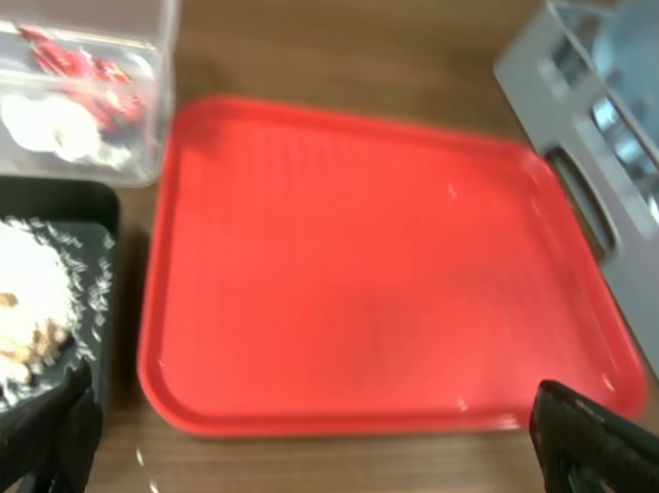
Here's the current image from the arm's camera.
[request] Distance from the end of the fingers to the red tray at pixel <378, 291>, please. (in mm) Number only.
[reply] 280
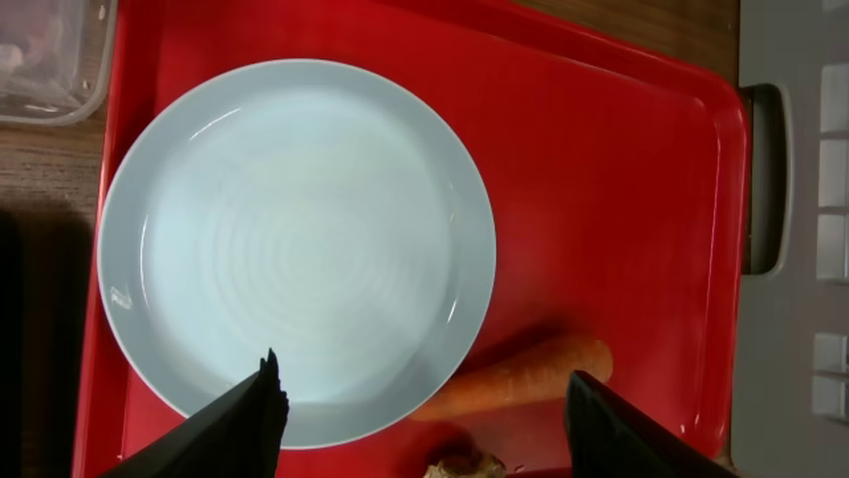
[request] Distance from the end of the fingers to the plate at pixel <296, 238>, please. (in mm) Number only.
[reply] 143
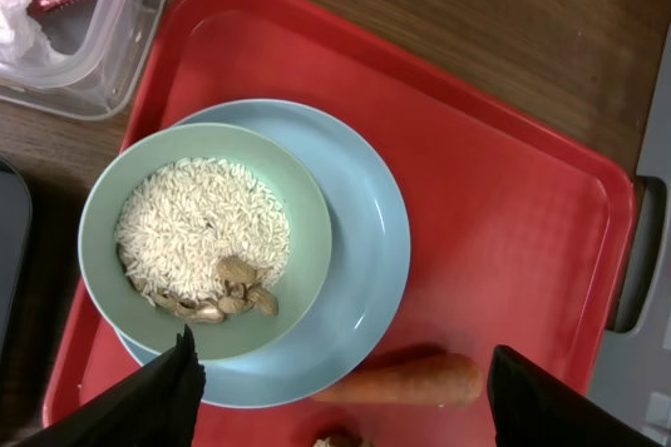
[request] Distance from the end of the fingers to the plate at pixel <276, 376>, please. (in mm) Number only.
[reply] 185
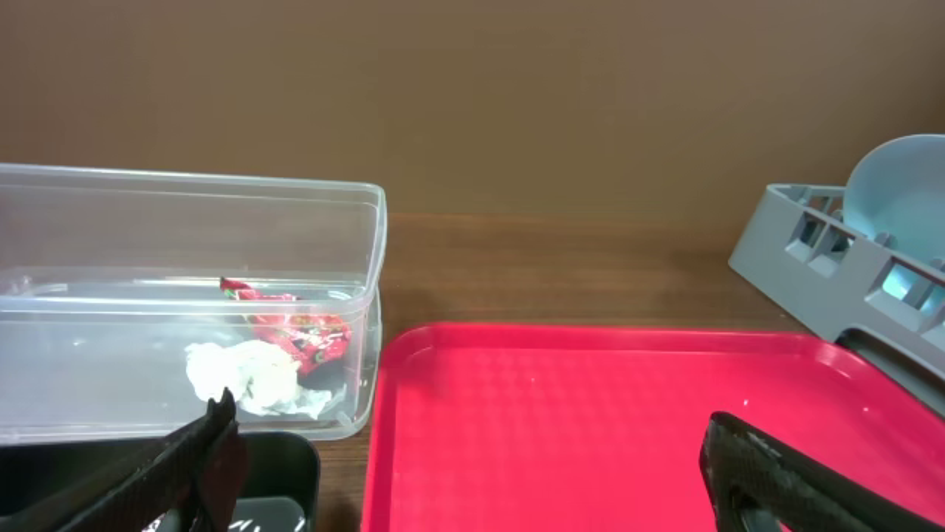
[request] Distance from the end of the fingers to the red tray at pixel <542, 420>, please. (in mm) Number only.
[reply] 246
